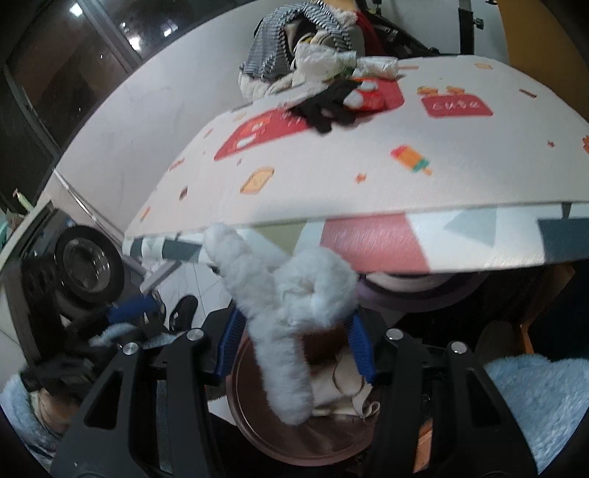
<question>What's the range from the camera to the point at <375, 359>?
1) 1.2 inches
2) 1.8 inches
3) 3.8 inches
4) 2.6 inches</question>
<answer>4)</answer>
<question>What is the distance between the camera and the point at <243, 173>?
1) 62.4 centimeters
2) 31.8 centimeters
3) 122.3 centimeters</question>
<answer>2)</answer>
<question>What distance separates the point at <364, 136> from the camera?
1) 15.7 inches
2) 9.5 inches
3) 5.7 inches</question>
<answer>2)</answer>
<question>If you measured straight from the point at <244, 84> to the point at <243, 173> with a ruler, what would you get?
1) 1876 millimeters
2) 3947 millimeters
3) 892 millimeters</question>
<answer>3)</answer>
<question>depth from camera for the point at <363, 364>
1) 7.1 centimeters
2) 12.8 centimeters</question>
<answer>1)</answer>
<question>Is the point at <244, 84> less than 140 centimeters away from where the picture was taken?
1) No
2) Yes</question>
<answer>2)</answer>
